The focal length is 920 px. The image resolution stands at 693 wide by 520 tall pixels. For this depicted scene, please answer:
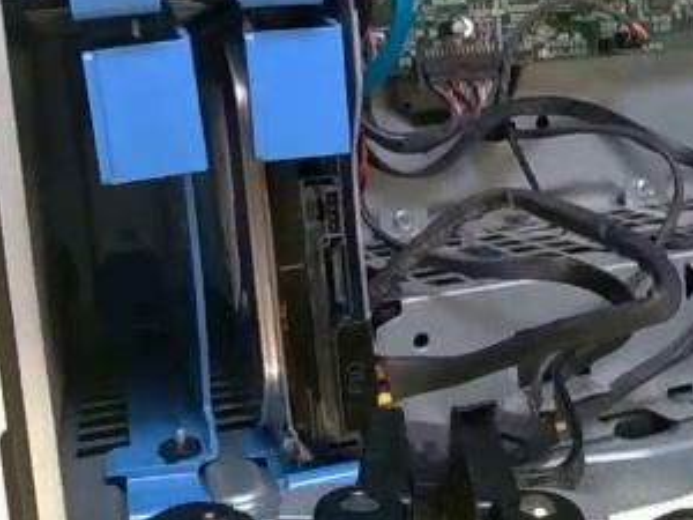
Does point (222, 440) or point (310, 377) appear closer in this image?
point (310, 377)

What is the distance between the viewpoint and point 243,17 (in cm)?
18.2

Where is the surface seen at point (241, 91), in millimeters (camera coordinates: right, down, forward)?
(-22, -35, 188)

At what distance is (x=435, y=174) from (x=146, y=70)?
18.7 centimetres

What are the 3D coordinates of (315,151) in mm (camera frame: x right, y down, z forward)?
(-6, -22, 187)

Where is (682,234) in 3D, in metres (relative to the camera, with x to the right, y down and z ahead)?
(0.112, -0.009, 0.305)

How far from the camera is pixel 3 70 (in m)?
0.16

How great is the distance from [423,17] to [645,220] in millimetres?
113

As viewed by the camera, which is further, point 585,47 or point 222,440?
point 585,47

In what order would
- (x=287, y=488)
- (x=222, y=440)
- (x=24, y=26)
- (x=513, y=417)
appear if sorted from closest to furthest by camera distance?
(x=24, y=26) < (x=287, y=488) < (x=222, y=440) < (x=513, y=417)

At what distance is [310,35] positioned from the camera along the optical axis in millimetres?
182

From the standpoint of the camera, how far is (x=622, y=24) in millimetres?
351

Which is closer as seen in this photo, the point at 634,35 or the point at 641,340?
the point at 641,340

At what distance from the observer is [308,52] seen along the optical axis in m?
0.18

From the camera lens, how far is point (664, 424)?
0.27 m

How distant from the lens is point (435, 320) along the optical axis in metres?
0.26

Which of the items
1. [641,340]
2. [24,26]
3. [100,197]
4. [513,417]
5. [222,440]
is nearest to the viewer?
[24,26]

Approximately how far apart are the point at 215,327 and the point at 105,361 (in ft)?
0.27

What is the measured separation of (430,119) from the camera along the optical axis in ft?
1.10

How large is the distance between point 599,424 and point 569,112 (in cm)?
13.7

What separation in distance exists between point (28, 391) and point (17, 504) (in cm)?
2.2

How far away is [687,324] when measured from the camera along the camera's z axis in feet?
0.93

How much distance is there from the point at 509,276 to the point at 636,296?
1.45 inches
